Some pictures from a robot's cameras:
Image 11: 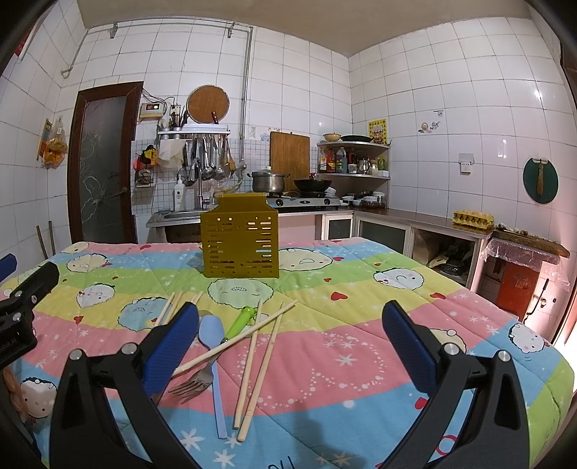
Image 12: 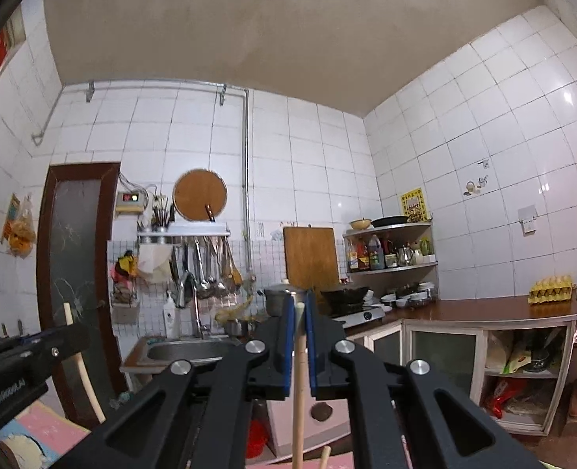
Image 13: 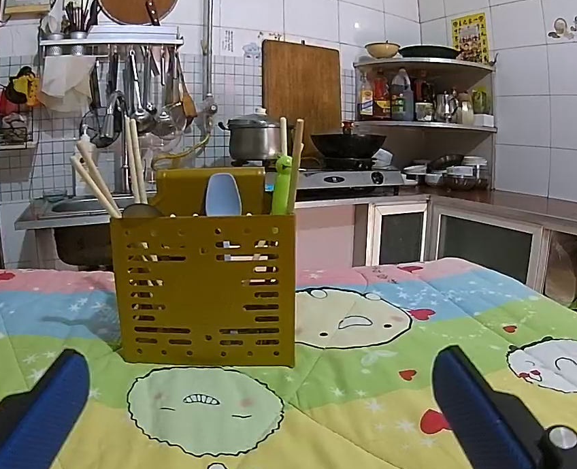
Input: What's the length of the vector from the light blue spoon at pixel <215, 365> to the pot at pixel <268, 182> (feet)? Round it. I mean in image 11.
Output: 5
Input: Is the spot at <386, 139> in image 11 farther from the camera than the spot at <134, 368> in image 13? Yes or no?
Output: yes
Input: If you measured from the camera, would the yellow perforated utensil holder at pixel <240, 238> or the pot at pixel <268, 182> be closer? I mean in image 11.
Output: yellow perforated utensil holder
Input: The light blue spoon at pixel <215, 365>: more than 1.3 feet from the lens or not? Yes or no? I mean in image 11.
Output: no
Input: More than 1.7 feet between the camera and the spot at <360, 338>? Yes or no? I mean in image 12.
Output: yes
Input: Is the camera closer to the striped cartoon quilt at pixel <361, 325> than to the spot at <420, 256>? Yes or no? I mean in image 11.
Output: yes
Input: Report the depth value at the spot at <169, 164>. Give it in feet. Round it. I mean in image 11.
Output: 5
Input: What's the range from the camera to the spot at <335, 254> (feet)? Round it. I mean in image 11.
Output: 2
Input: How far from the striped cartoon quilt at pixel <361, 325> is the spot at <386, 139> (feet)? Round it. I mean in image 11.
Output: 7
